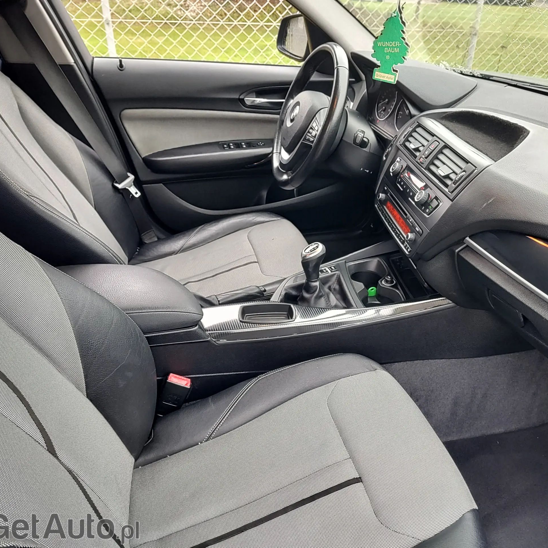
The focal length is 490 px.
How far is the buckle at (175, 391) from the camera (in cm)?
90.8
